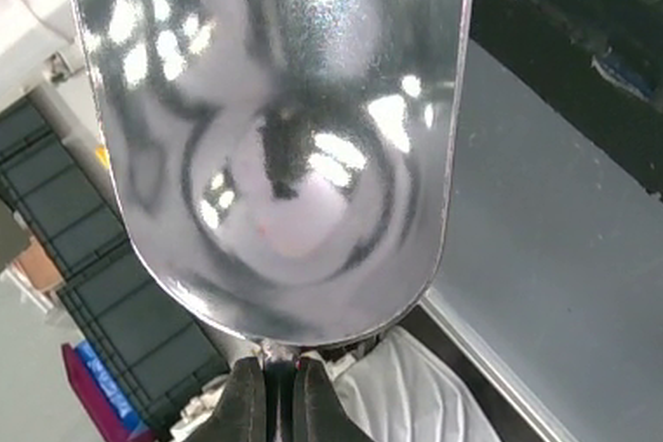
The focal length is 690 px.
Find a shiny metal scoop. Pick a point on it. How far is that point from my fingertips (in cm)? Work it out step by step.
Where the fingertips would meet: pixel (284, 372), depth ≈ 14.9 cm
Shiny metal scoop: pixel (274, 6), depth ≈ 9.6 cm
Forward = object depth − fingertip depth = 9.6 − 14.9 = -5.3 cm
Right of the fingertips ≈ -0.1 cm
Down from the fingertips ≈ -5.8 cm
Distance = √(forward² + right² + down²) = √((-5.3)² + (-0.1)² + (-5.8)²) = 7.9 cm
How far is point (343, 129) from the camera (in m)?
0.107
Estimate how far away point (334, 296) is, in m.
0.120
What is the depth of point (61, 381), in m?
2.669
